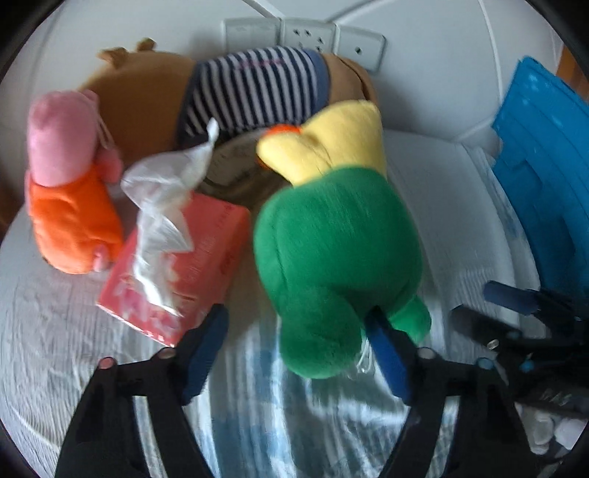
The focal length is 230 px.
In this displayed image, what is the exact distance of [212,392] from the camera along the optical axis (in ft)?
0.448

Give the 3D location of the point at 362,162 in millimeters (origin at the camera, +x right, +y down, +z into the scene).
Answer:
(44, -55, 133)

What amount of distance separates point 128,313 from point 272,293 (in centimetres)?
9.9

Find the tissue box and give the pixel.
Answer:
(191,272)

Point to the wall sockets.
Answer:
(302, 37)

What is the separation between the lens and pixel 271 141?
0.137 m

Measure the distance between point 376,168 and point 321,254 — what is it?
0.267 ft

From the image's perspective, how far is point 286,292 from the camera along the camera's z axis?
0.099m

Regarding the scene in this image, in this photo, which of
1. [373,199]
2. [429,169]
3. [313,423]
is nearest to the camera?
[373,199]

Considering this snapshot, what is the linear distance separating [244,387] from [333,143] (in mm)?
181

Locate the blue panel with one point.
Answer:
(545, 177)

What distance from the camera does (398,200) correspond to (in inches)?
4.82

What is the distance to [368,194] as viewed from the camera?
111 millimetres

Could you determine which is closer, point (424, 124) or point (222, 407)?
point (222, 407)

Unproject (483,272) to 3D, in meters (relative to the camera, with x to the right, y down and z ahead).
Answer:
(0.242, 0.031, 0.212)

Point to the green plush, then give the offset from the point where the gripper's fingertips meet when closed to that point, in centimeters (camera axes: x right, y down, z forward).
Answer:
[331,250], offset (1.7, -3.4, -3.4)

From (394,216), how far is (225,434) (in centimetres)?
18.6

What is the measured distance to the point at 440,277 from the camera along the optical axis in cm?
20.4

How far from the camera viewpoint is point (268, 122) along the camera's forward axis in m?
0.219

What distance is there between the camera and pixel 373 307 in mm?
101

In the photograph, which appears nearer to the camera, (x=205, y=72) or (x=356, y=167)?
(x=356, y=167)
